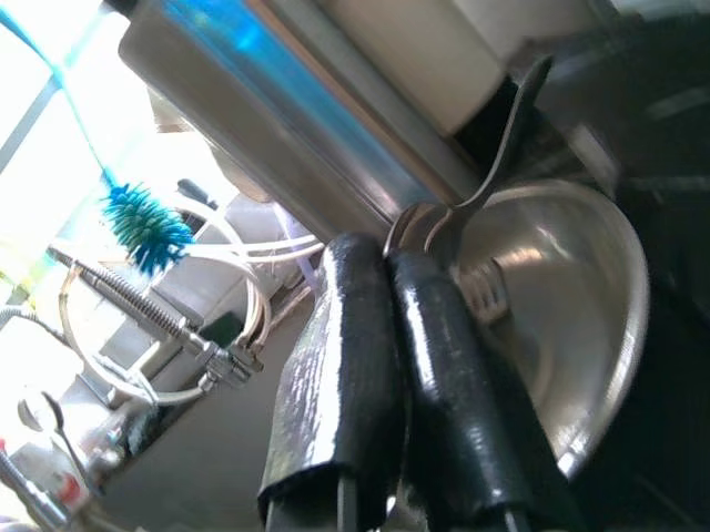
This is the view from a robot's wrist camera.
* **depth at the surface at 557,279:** 22 centimetres.
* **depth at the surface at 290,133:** 29 centimetres.
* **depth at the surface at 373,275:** 8 centimetres.
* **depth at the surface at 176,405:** 56 centimetres.
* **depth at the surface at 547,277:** 23 centimetres.
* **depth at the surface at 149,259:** 41 centimetres.
